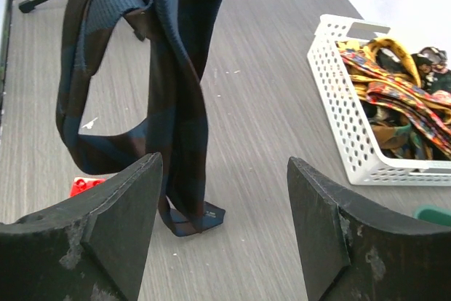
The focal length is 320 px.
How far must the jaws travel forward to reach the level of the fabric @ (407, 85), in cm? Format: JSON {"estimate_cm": 27.8}
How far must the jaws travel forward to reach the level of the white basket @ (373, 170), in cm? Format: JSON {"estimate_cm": 13.0}
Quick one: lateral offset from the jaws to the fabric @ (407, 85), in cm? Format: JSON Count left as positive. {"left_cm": -28.1}
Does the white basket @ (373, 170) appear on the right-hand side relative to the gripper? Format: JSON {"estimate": true}
